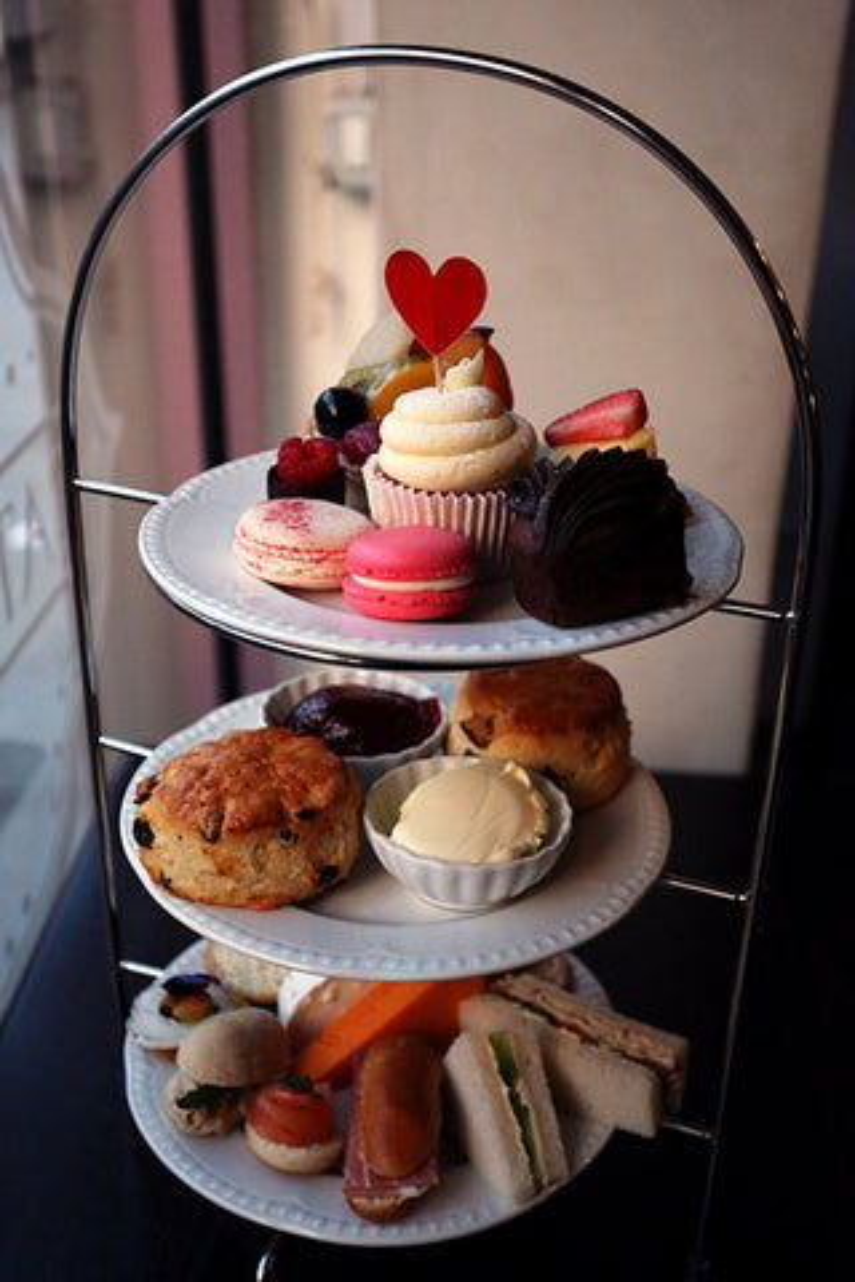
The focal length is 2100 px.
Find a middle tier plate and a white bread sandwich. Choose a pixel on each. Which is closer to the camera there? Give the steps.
Middle tier plate: at (410, 922), depth ≈ 75.6 cm
White bread sandwich: at (599, 1056), depth ≈ 83.4 cm
Comparison: 75.6 < 83.4
Closer: middle tier plate
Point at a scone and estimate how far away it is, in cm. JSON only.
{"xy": [249, 821], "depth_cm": 74.8}
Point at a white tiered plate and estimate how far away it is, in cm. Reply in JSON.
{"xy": [364, 639], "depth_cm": 68.6}
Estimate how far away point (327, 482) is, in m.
0.77
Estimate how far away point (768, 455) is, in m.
1.11
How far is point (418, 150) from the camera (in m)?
1.06
